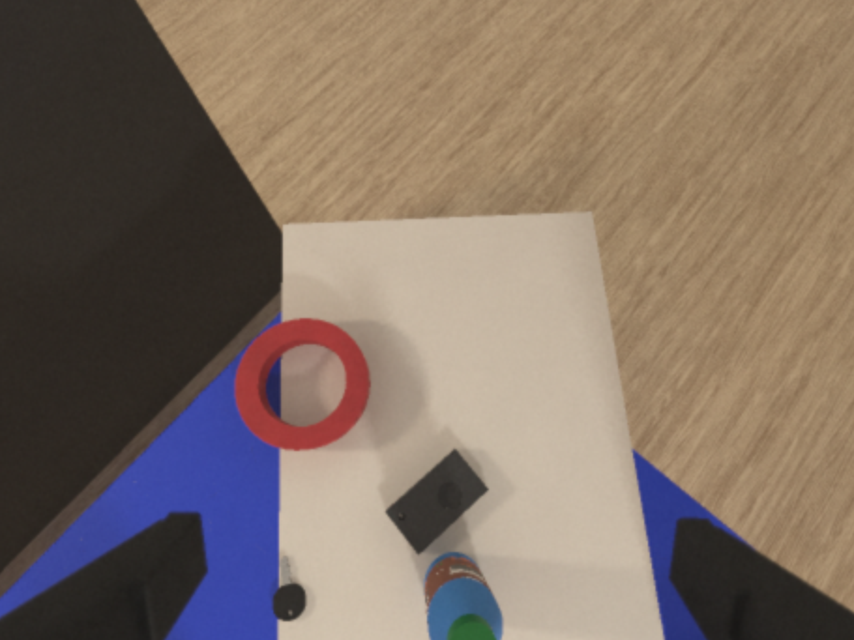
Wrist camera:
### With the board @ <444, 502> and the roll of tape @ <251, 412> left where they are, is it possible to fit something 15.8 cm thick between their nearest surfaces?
No.

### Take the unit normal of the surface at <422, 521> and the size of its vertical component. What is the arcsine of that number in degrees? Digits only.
90

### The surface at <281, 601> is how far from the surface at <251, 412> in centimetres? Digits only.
15.5

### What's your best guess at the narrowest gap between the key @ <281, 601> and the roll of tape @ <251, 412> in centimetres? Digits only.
8.6

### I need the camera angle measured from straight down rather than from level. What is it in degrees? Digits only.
14

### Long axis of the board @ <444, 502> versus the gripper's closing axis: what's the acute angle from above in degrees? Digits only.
41

